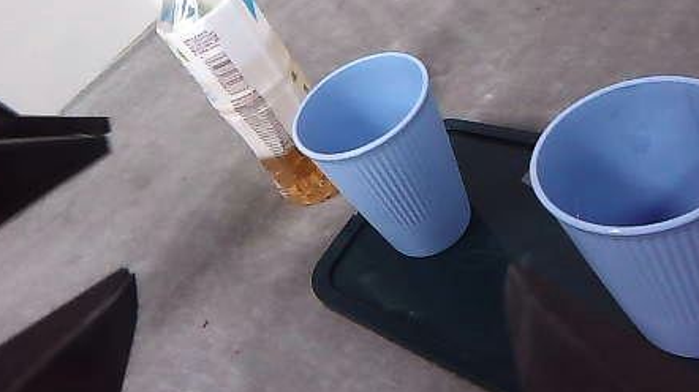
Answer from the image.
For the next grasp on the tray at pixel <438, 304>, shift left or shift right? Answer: Right
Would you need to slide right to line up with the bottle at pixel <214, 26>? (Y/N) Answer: N
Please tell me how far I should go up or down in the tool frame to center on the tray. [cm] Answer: Down by 16.3 centimeters
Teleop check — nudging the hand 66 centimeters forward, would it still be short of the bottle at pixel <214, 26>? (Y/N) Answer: N
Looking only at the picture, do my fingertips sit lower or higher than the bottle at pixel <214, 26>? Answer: Lower
